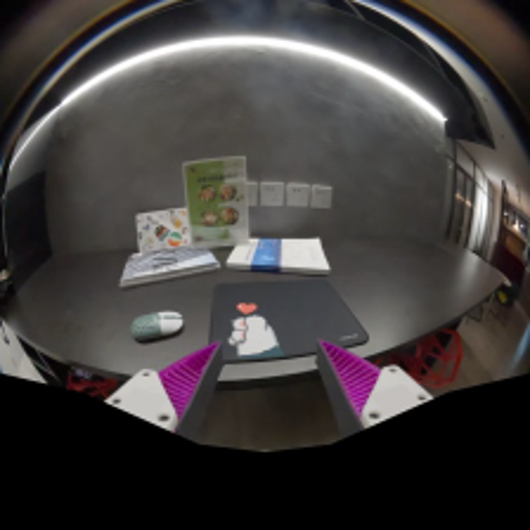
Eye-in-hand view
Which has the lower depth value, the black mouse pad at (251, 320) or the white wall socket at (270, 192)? the black mouse pad
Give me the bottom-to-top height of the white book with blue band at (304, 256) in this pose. about 3.4 cm
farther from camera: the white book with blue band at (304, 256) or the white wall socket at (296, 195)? the white wall socket
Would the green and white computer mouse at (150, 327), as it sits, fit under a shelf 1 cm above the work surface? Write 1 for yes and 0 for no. 0
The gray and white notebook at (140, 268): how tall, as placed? about 2.4 cm
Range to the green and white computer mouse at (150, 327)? about 31.2 cm
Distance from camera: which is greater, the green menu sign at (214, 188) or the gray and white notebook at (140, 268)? the green menu sign
